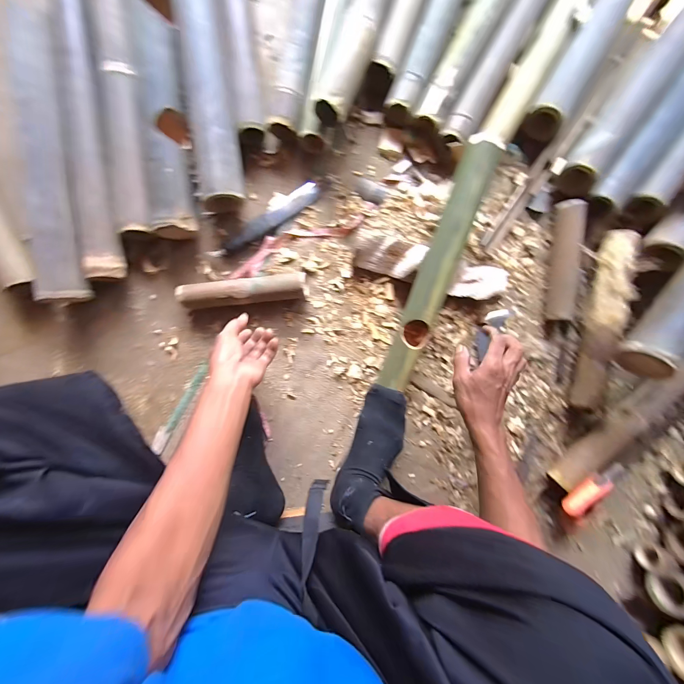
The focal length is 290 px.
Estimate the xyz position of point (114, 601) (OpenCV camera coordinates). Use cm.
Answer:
(-19.6, 22.3, 25.3)

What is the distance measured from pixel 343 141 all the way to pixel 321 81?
0.101m

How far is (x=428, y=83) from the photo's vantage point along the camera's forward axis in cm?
54.8

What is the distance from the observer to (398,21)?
1.730 feet

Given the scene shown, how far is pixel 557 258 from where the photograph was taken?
0.611 meters

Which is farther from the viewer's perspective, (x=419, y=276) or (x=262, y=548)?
(x=419, y=276)

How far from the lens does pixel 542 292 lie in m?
0.621

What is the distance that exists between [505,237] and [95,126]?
783 mm

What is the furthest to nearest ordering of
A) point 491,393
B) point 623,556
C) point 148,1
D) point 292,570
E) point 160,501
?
point 623,556 > point 148,1 > point 491,393 > point 292,570 > point 160,501

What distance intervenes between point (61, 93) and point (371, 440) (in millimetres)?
778

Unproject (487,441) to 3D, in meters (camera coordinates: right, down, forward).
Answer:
(0.204, 0.140, 0.415)

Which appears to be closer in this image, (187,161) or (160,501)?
(160,501)

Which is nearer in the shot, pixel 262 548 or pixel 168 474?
pixel 168 474

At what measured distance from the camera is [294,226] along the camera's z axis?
0.584 m

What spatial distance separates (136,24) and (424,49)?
497mm

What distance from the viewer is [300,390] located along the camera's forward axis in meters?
0.598

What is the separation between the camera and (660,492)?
0.608m

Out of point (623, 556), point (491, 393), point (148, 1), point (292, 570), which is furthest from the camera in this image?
point (623, 556)

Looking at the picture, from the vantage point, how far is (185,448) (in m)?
0.345

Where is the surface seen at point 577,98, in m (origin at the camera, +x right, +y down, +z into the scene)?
(0.454, -0.470, 0.568)

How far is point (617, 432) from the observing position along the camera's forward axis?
1.827ft

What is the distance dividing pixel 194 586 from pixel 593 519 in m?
0.760

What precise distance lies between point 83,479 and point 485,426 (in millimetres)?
495
